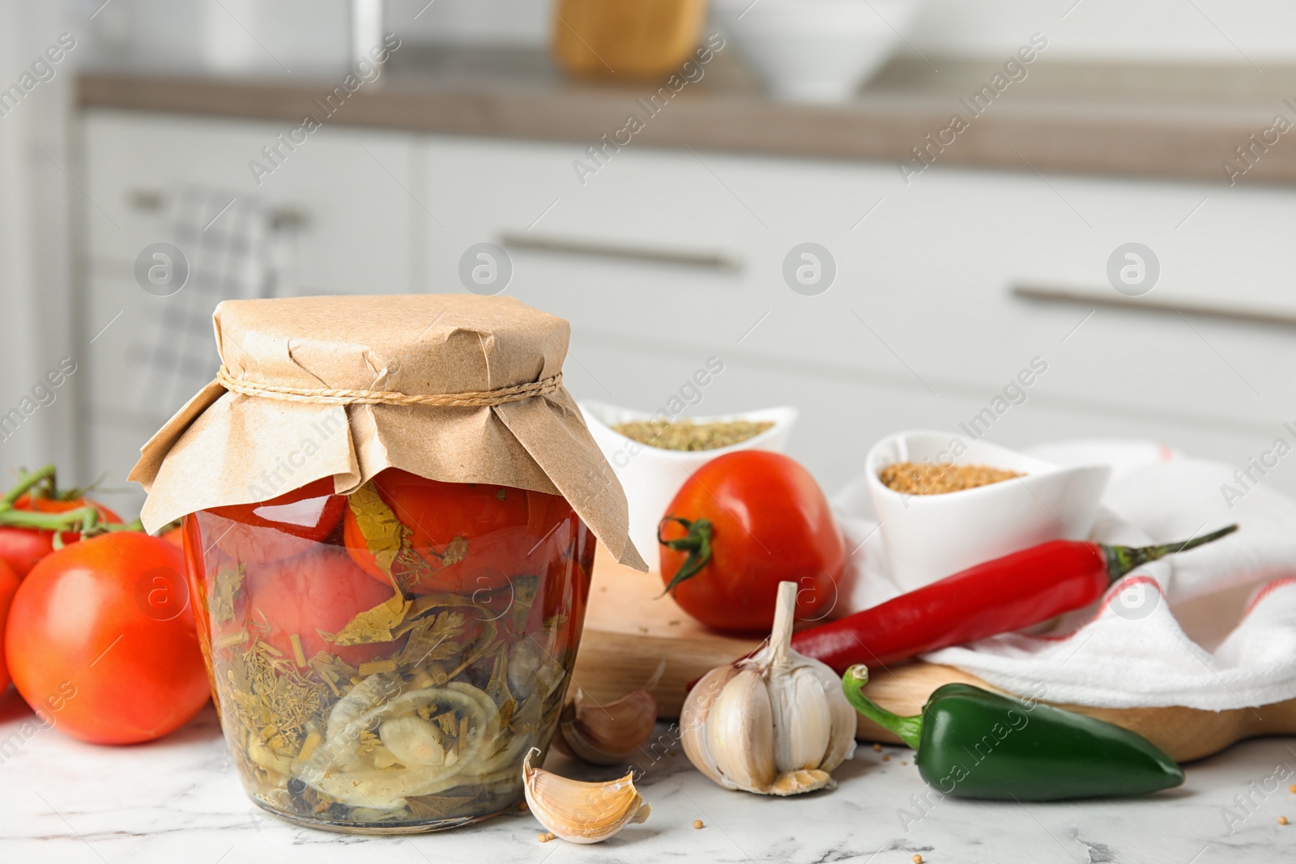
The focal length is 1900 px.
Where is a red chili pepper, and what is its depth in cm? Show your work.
Pixel: (982, 602)
Opposite edges: (796, 649), (1235, 525)
Span in the image = √((1235 − 796)² + (649 − 525)²) = 456 px
Physical span ≈ 14.8 cm
Depth = focal length × physical span ÷ span in the image = 1900 × 14.8 ÷ 456 = 61.7 cm
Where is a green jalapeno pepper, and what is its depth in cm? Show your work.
Pixel: (1017, 746)
Opposite edges: (846, 697), (1181, 780)
Span in the image = √((1181 − 846)² + (780 − 697)²) = 345 px
Physical span ≈ 9.9 cm
Depth = focal length × physical span ÷ span in the image = 1900 × 9.9 ÷ 345 = 54.5 cm
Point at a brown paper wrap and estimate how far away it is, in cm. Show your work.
Pixel: (382, 434)
Opposite edges: (146, 446), (577, 410)
Span in the image = √((577 − 146)² + (446 − 410)²) = 433 px
Physical span ≈ 11.4 cm
Depth = focal length × physical span ÷ span in the image = 1900 × 11.4 ÷ 433 = 50.0 cm
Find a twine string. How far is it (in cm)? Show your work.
Pixel: (390, 394)
Opposite edges: (217, 378), (556, 389)
Span in the image = √((556 − 217)² + (389 − 378)²) = 339 px
Physical span ≈ 8.9 cm
Depth = focal length × physical span ÷ span in the image = 1900 × 8.9 ÷ 339 = 49.9 cm
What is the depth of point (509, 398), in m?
0.508
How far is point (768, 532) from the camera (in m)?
0.630
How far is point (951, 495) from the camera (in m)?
0.635
